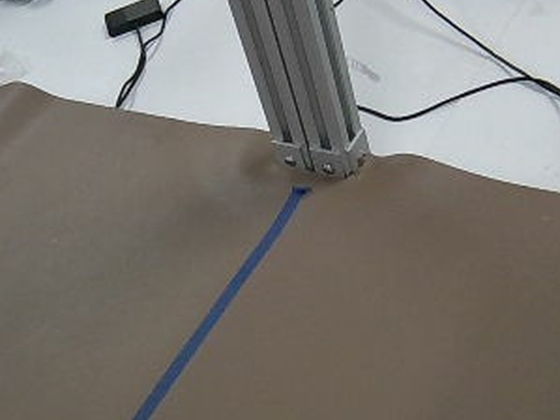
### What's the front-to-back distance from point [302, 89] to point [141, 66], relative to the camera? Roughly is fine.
Around 17 in

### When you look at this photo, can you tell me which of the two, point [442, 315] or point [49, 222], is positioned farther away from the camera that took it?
Point [49, 222]

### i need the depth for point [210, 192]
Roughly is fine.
Around 26 in

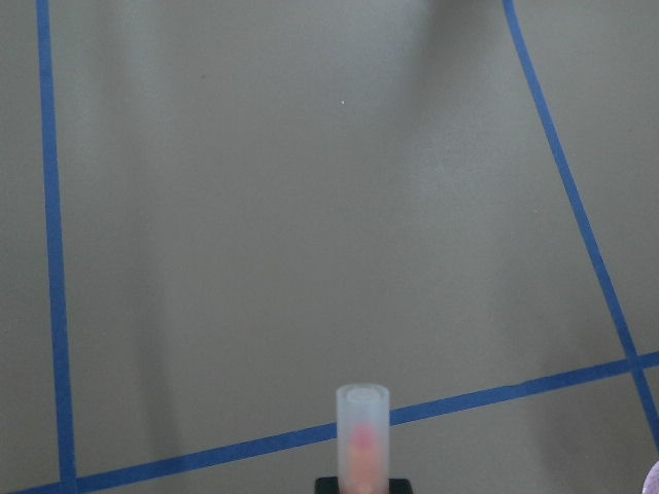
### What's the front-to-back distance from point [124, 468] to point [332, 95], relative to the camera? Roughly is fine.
Around 3 in

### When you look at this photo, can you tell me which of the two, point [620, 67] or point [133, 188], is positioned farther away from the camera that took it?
Point [620, 67]

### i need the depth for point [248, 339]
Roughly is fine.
Around 13 in

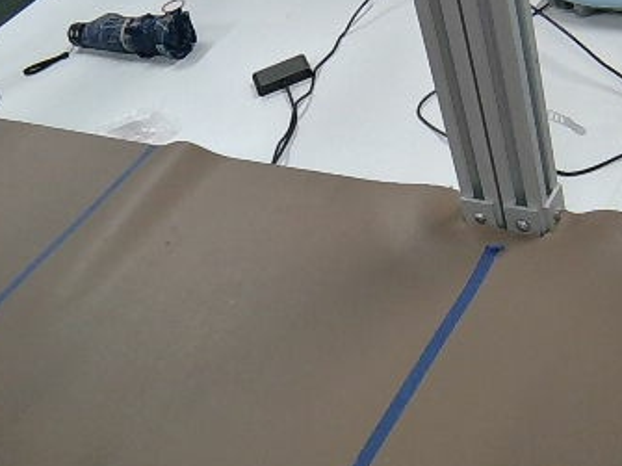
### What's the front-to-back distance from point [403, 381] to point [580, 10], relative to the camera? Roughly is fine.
Around 17 in

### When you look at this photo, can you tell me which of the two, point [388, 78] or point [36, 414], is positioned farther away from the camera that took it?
Point [388, 78]

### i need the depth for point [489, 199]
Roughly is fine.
Around 24 in

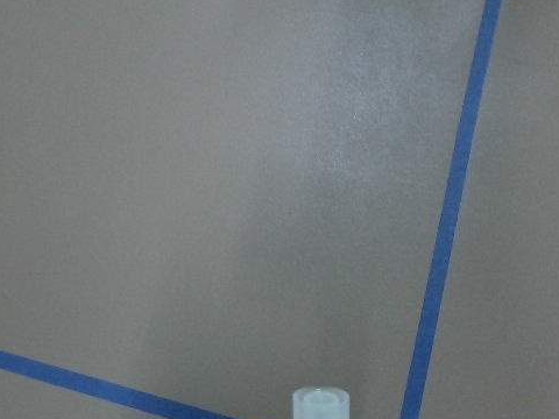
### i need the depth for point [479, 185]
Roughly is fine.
Around 13 in

